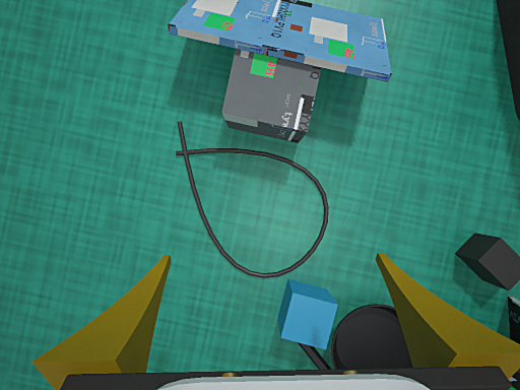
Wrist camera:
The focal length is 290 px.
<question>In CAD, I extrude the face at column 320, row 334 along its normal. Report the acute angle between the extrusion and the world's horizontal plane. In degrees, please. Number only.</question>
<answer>90</answer>
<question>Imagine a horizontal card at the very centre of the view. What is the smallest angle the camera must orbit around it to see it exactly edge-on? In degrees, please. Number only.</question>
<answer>90</answer>
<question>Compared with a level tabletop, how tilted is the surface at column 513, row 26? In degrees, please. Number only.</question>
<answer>90</answer>
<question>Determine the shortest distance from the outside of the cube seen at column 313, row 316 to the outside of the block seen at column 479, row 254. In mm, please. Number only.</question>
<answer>117</answer>
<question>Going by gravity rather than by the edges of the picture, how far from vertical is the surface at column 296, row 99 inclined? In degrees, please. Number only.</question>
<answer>90</answer>
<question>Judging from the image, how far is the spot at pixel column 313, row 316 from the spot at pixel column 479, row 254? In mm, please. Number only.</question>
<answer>144</answer>
